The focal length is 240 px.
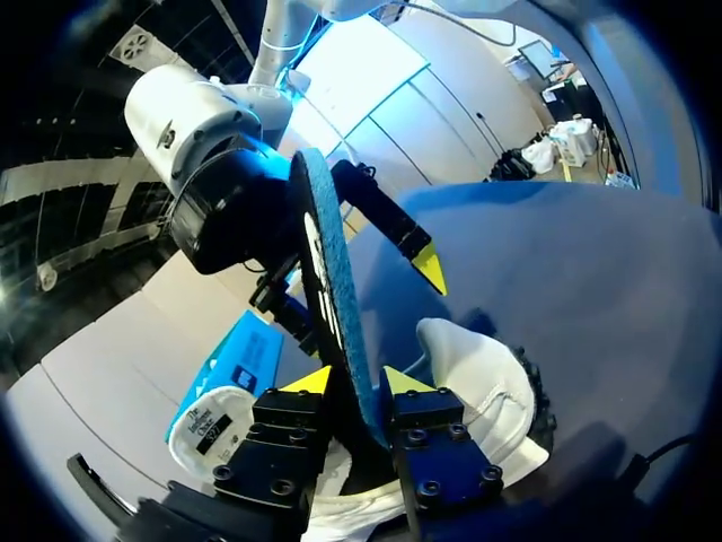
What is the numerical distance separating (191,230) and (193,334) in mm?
2524

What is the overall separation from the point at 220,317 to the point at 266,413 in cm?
267.8

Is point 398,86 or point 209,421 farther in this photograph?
point 398,86

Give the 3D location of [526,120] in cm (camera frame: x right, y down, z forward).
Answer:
(174.9, -163.3, 162.6)

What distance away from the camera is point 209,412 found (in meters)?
0.112

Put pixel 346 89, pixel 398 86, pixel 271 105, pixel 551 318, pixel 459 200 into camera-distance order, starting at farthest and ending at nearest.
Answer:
pixel 346 89 → pixel 398 86 → pixel 459 200 → pixel 271 105 → pixel 551 318

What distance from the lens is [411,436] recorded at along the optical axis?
60 millimetres

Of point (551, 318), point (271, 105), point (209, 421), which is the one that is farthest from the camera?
point (271, 105)

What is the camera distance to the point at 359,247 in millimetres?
777

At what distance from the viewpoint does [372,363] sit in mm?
304

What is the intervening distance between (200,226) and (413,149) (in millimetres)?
2174

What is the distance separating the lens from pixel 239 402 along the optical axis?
127mm

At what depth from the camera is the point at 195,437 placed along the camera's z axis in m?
0.098

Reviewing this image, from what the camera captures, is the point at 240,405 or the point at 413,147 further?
the point at 413,147

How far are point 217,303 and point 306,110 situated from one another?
2.123m

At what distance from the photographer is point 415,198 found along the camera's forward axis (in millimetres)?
716

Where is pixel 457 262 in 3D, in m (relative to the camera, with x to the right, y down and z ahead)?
(0.142, -0.020, 0.324)

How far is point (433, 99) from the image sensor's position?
167.7cm

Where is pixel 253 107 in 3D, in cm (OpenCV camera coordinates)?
(-12.0, -19.1, 20.1)

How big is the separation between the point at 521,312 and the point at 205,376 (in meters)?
0.835

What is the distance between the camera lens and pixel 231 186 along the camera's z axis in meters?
0.087

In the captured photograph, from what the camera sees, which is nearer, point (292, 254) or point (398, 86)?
point (292, 254)

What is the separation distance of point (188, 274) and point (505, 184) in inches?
112.08
